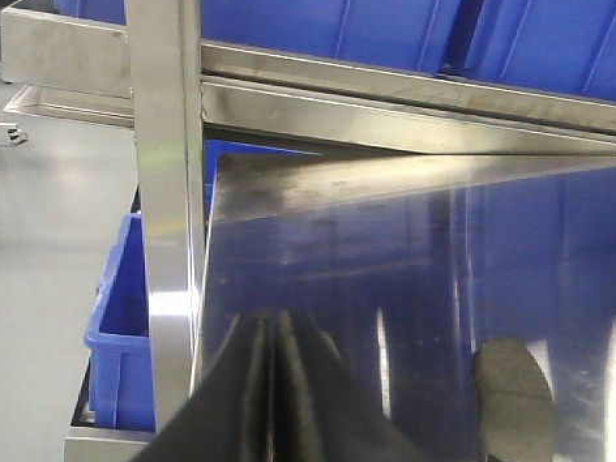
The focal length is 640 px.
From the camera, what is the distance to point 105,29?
597mm

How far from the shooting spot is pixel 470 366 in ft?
1.184

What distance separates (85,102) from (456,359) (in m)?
0.470

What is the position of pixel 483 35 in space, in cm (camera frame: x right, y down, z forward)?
(19.4, -21.7, 72.0)

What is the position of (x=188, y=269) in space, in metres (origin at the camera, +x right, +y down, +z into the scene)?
(-0.126, 0.041, 0.673)

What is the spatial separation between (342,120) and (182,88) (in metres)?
0.159

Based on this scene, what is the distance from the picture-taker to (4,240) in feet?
6.268

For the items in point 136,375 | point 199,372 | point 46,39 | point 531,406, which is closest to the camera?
point 531,406

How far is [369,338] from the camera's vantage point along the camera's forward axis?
378mm

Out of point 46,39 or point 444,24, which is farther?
point 444,24

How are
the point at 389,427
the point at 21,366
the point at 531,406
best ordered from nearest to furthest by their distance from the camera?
the point at 389,427
the point at 531,406
the point at 21,366

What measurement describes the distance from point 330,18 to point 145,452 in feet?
2.264

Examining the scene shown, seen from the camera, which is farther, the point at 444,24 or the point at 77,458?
the point at 77,458

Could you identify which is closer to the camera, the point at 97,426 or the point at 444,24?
the point at 444,24

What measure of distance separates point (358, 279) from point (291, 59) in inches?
11.48

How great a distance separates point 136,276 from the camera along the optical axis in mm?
1030

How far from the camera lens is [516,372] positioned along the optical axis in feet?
1.131

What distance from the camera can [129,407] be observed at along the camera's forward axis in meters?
0.871

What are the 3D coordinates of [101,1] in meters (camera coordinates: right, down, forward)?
(-0.220, -0.243, 0.664)

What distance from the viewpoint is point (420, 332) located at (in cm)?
38.6

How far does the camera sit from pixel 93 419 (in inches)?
35.74

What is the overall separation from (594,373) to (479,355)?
0.200ft

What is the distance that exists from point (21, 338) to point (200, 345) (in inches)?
51.95
